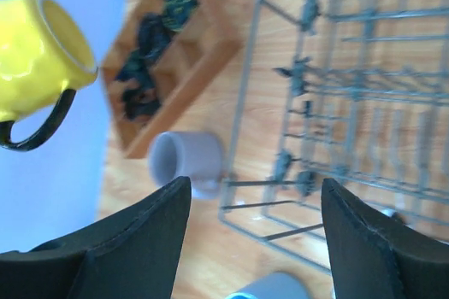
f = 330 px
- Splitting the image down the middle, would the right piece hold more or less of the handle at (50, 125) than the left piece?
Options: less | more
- less
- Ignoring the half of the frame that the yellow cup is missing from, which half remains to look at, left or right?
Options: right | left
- left
